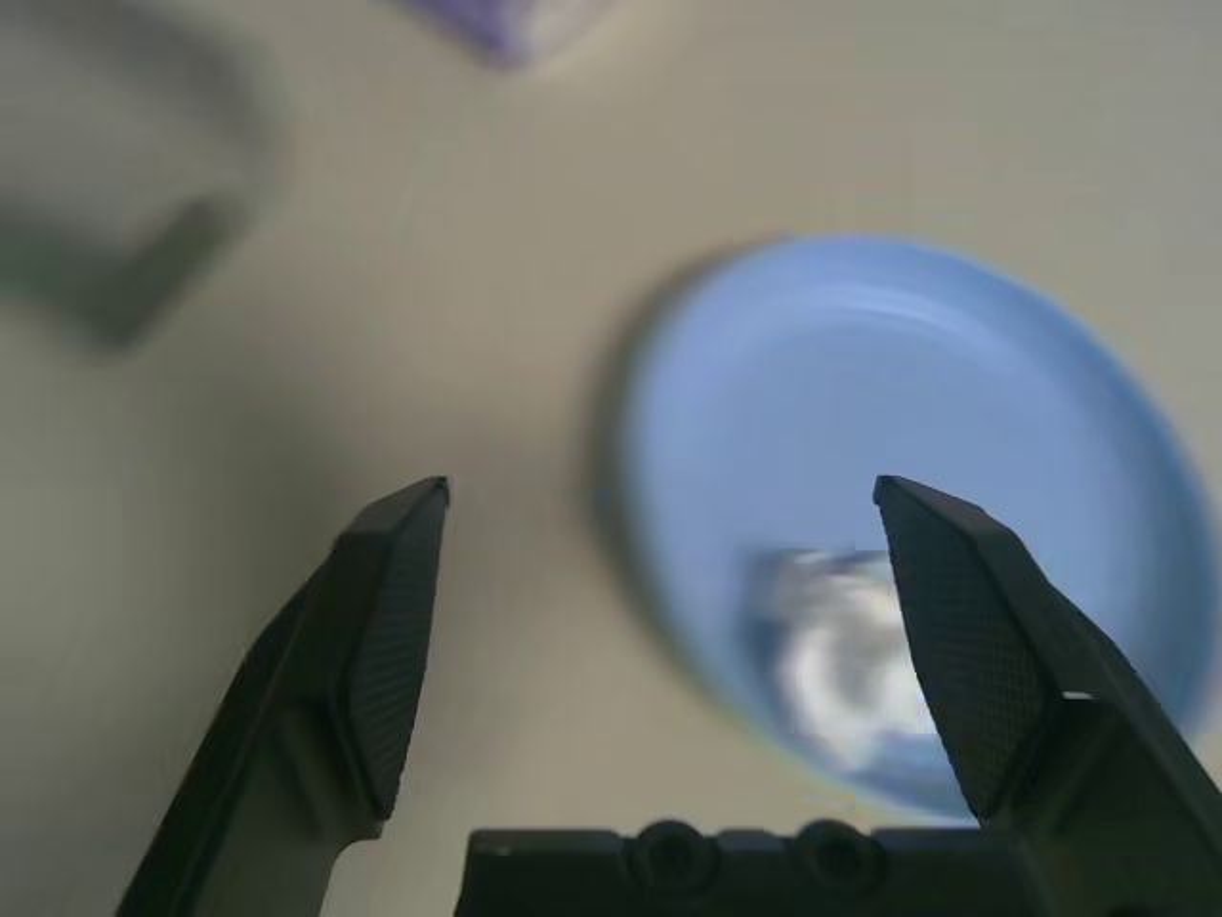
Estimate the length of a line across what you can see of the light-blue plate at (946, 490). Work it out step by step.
Real size ≈ 19.6 cm
Opposite edges: (625, 526), (1189, 464)
Apparent size = √((1189 − 625)² + (526 − 464)²) = 567 px
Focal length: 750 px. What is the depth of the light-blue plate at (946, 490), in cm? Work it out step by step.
Depth = focal length × real size ÷ apparent size = 750 × 19.6 ÷ 567 = 25.9 cm
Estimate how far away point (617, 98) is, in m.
0.31
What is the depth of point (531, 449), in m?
0.24
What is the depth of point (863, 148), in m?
0.33
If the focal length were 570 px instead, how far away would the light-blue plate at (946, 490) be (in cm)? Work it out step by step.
Depth = focal length × real size ÷ apparent size = 570 × 19.6 ÷ 567 = 19.7 cm
